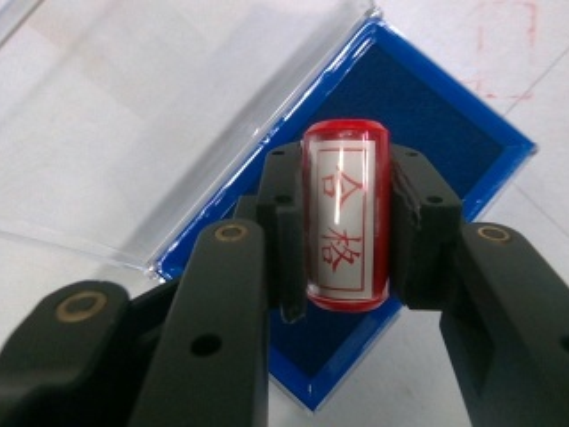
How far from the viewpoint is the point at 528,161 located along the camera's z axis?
0.510 ft

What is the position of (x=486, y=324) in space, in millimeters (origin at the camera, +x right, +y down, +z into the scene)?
(35, 19, 64)

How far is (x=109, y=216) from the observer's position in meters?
0.171

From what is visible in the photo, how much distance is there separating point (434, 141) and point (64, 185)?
0.512 ft

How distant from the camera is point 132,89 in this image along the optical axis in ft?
0.568

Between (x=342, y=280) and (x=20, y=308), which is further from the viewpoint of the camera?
(x=20, y=308)

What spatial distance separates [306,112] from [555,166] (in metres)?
0.108

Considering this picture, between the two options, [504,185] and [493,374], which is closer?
[493,374]

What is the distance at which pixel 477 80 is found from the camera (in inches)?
6.26

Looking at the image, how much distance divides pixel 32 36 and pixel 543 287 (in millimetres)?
213

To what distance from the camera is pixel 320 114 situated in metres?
0.151

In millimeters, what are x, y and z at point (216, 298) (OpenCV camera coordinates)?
(-11, 14, 64)

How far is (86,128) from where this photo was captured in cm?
17.4

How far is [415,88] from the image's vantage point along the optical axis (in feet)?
0.482

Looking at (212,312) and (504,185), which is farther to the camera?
(504,185)

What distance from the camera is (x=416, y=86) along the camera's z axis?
14.7cm

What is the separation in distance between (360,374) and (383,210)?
9.1 cm

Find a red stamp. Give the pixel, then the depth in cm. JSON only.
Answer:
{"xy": [345, 217], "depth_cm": 9.5}
